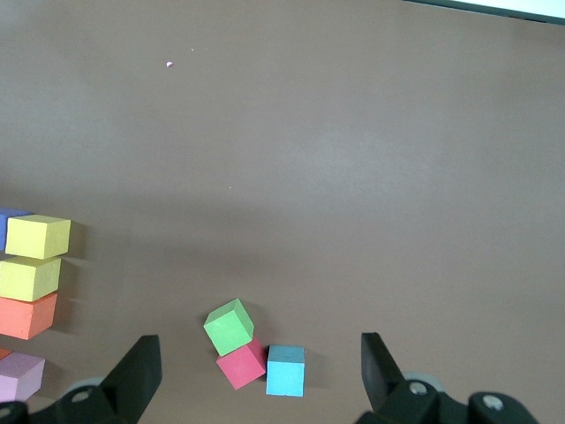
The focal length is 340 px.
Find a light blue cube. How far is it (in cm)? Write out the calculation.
Location: (285, 362)
Opposite edges: (267, 369), (304, 371)
Size in the image = √((304 − 267)² + (371 − 369)²) = 37 px
Real size ≈ 6.2 cm
Distance from the camera = focal length × real size ÷ size in the image = 340 × 6.2 ÷ 37 = 57.0 cm
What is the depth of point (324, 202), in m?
0.592
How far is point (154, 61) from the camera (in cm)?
57.5
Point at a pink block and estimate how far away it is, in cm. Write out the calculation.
Location: (242, 366)
Opposite edges: (226, 375), (265, 352)
Size in the image = √((265 − 226)² + (375 − 352)²) = 45 px
Real size ≈ 7.4 cm
Distance from the camera = focal length × real size ÷ size in the image = 340 × 7.4 ÷ 45 = 55.9 cm
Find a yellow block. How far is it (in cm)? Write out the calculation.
Location: (36, 236)
Opposite edges: (35, 258), (39, 216)
Size in the image = √((39 − 35)² + (258 − 216)²) = 42 px
Real size ≈ 7.0 cm
Distance from the camera = focal length × real size ÷ size in the image = 340 × 7.0 ÷ 42 = 56.7 cm
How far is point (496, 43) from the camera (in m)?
0.566
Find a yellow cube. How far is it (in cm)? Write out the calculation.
Location: (28, 278)
Opposite edges: (30, 258), (30, 301)
Size in the image = 301 − 258 = 43 px
Real size ≈ 7.0 cm
Distance from the camera = focal length × real size ÷ size in the image = 340 × 7.0 ÷ 43 = 55.3 cm
